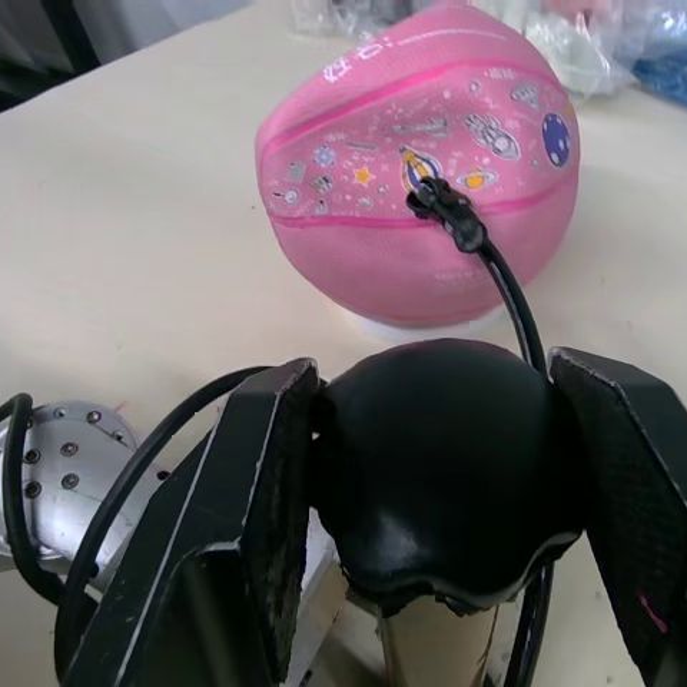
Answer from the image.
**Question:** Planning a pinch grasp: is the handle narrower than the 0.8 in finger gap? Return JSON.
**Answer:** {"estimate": false}

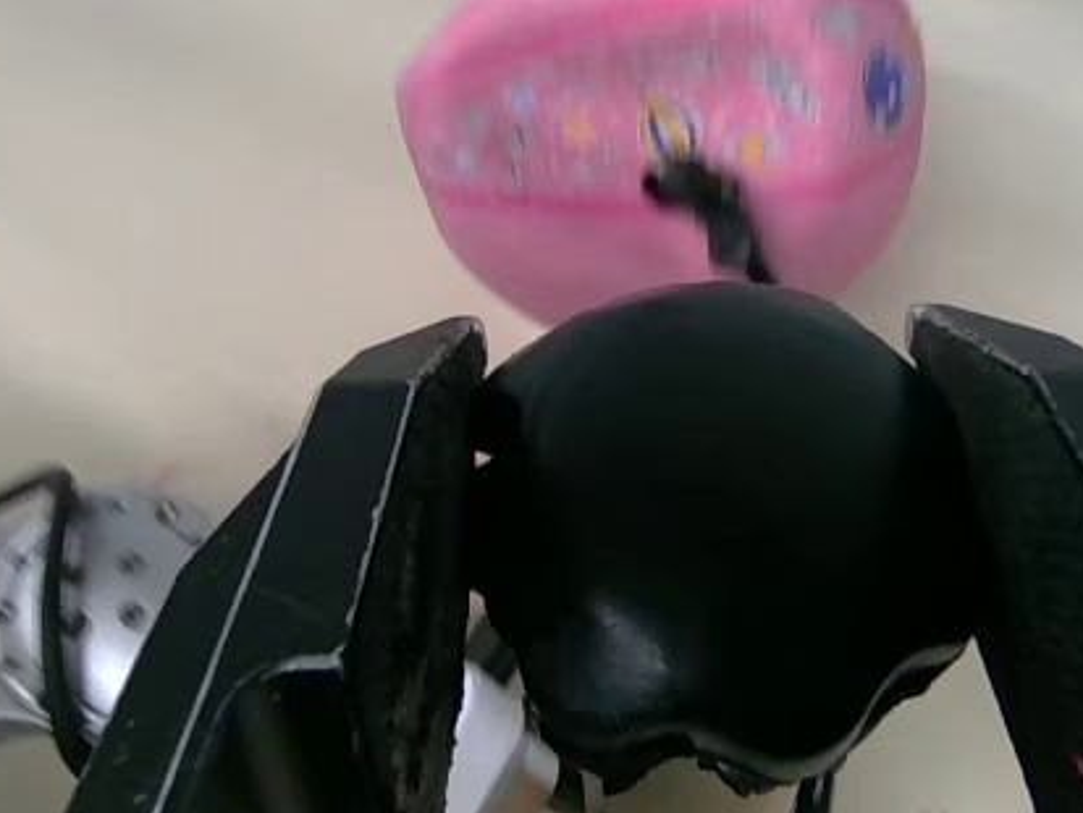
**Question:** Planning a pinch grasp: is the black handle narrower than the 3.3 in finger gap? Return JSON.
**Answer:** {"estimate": true}

